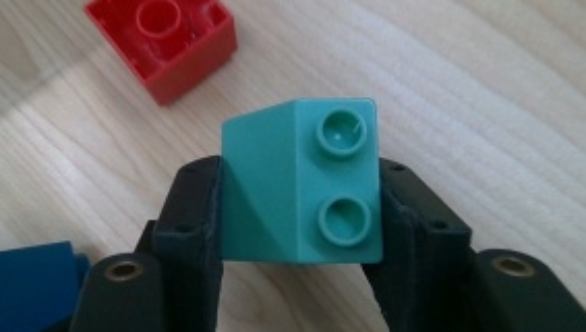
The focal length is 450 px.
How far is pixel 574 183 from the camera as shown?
0.14 metres

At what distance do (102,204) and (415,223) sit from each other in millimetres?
99

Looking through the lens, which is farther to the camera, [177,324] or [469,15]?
[469,15]

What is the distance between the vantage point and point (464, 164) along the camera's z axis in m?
0.14

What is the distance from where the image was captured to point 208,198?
80 millimetres

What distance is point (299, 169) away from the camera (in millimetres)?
75

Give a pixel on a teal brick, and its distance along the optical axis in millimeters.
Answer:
[301,185], 74 millimeters

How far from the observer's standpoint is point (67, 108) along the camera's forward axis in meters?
0.14

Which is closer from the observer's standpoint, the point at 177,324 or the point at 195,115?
the point at 177,324

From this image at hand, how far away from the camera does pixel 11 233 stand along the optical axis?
0.430ft

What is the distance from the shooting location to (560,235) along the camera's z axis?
13.8 centimetres

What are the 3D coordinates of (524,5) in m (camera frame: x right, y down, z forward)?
(0.076, -0.053, 0.154)

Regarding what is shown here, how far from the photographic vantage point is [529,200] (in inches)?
5.51

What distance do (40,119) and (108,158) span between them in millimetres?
27

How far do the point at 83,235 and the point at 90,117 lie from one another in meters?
0.04

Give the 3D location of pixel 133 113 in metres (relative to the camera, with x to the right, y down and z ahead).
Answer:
(-0.051, -0.017, 0.140)

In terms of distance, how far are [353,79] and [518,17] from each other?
5.9cm

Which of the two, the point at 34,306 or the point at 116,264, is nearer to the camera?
the point at 116,264
